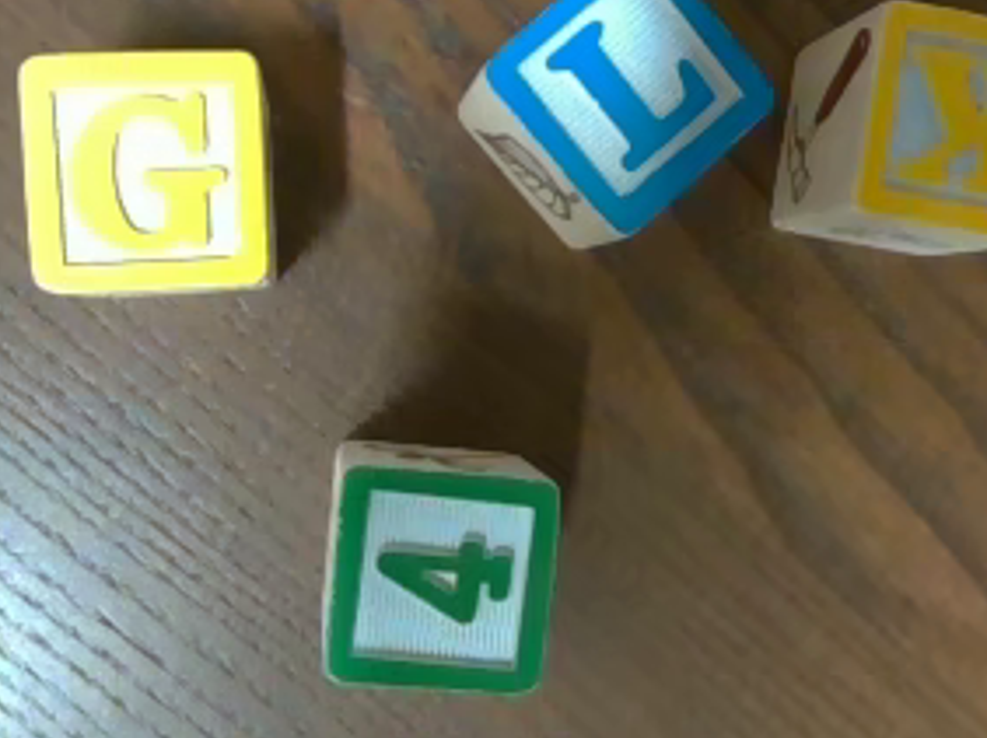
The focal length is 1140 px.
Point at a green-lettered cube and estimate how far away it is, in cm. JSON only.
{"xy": [446, 512], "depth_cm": 15.3}
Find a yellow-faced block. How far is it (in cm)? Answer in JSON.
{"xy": [145, 117], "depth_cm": 14.4}
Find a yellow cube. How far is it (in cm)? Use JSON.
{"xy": [929, 89], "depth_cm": 15.7}
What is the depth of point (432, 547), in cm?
15.3
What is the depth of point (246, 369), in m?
0.178
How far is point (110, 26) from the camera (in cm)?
17.1
